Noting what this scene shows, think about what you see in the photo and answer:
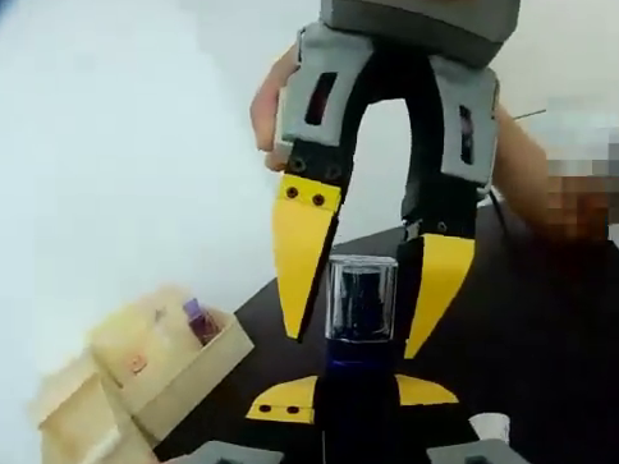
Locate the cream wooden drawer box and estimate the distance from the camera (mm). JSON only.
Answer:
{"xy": [145, 367], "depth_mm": 301}

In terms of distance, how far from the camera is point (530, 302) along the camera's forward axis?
182 mm

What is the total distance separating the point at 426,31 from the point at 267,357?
37.2 centimetres

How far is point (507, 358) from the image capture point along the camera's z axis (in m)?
0.148

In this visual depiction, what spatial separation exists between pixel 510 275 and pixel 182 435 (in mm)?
431

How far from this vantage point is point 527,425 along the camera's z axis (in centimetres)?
8.9

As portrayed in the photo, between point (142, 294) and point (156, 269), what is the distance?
61 mm

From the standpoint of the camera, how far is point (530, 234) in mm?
280

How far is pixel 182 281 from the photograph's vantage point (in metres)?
0.522

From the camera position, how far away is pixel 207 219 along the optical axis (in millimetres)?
602

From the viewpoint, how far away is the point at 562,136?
1.031 ft

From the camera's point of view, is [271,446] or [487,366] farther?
[487,366]

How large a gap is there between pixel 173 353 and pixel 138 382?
7.5 cm

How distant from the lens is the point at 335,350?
0.095 m

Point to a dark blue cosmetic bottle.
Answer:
[358,460]

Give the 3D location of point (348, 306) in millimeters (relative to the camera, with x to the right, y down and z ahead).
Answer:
(14, 27, 97)

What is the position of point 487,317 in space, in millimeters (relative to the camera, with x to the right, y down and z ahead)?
(162, 77, 201)

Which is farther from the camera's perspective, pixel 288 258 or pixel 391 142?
pixel 391 142

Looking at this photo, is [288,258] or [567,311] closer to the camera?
[288,258]
